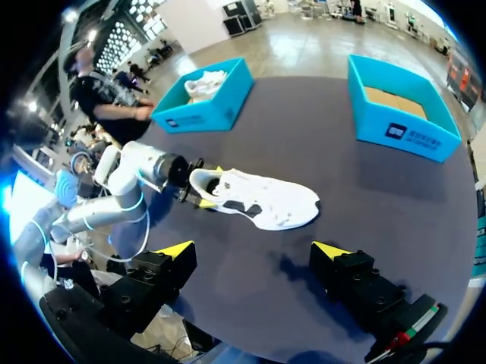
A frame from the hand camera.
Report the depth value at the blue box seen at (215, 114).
45.9 centimeters

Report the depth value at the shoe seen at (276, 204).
30.7 centimeters

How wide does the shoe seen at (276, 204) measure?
9.2 centimeters

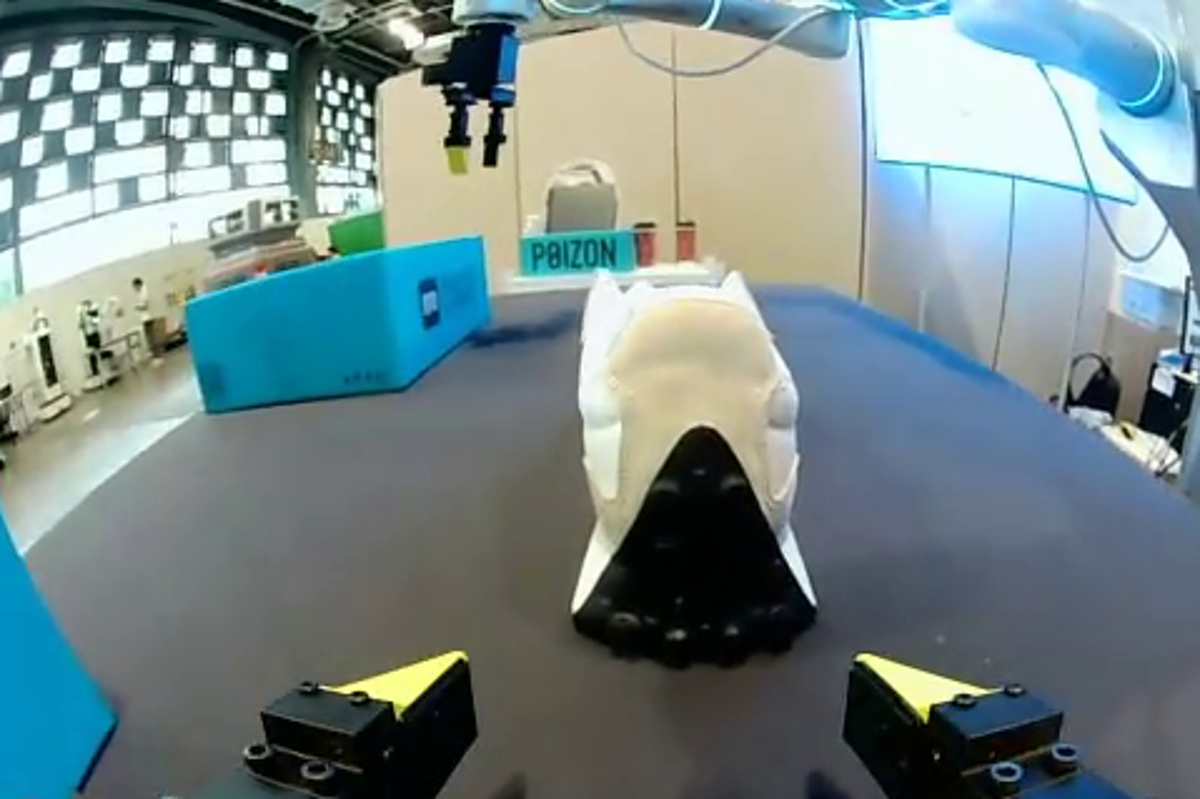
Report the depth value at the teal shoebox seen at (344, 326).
43.9 centimeters

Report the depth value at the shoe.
16.8 centimeters

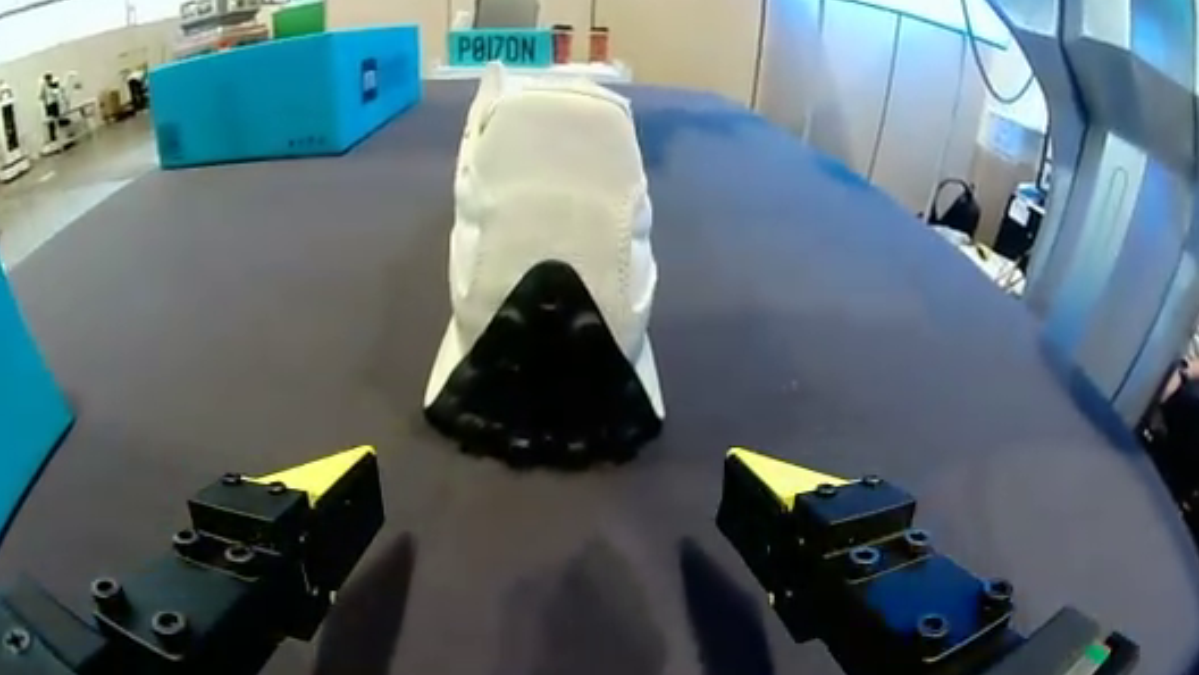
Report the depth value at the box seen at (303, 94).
45.3 centimeters

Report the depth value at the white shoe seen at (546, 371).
14.4 centimeters

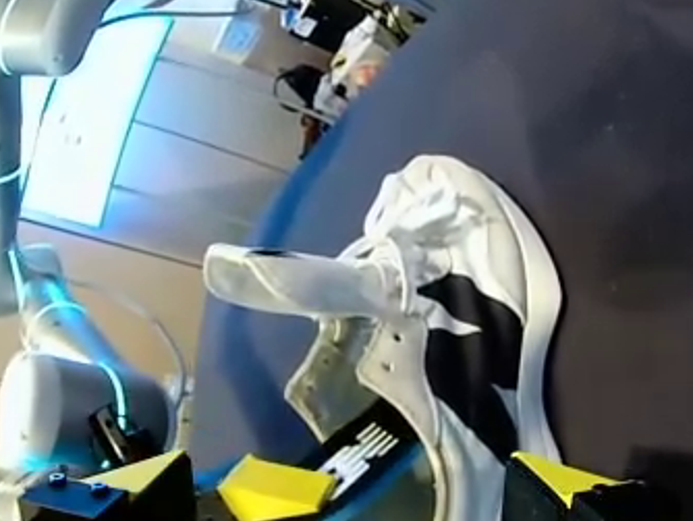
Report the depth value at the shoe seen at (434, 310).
20.1 centimeters

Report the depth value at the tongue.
17.0 centimeters

